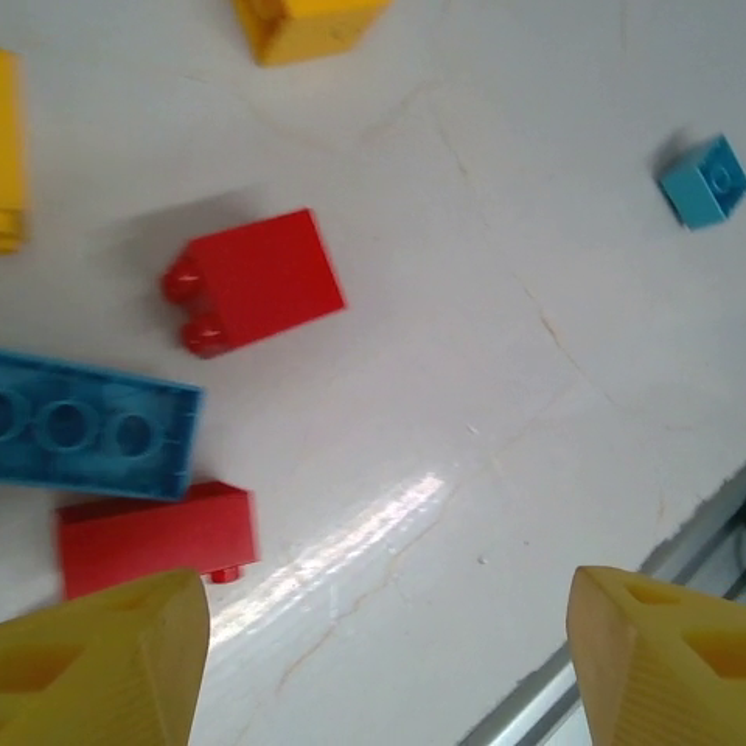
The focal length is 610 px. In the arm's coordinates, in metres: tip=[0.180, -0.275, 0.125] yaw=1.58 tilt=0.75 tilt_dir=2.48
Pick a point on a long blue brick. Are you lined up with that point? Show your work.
Long blue brick: at (50, 420)
Where the gripper would land if lowered straight down: (239, 535)
Error right in the picture ≈ -0.046 m
Error up in the picture ≈ 0.030 m
Picture right, in the arm's axes = (cos(yaw), sin(yaw)) = (cos(1.58), sin(1.58)) = (-0.009, 1.000)
Picture up, in the arm's axes = (-sin(yaw), cos(yaw)) = (-1.000, -0.009)
Move = error right · picture right + error up · picture up = -0.046 · (-0.009, 1.000) + 0.030 · (-1.000, -0.009) = (-0.030, -0.046) m
Goal = tip + move = (0.180, -0.275) + (-0.030, -0.046) = (0.150, -0.321) m
Length of the move = √((-0.030)² + (-0.046)²) = 0.055 m
Lined up (within 0.02 m)? 0.055 ≥ 0.02, so no
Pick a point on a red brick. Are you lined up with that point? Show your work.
Red brick: at (257, 280)
Where the gripper would land if lowered straight down: (239, 535)
Error right in the picture ≈ 0.004 m
Error up in the picture ≈ 0.069 m
Picture right, in the arm's axes = (cos(yaw), sin(yaw)) = (cos(1.58), sin(1.58)) = (-0.009, 1.000)
Picture up, in the arm's axes = (-sin(yaw), cos(yaw)) = (-1.000, -0.009)
Move = error right · picture right + error up · picture up = 0.004 · (-0.009, 1.000) + 0.069 · (-1.000, -0.009) = (-0.069, 0.003) m
Goal = tip + move = (0.180, -0.275) + (-0.069, 0.003) = (0.111, -0.272) m
Length of the move = √((-0.069)² + 0.003²) = 0.069 m
Lined up (within 0.02 m)? 0.069 ≥ 0.02, so no
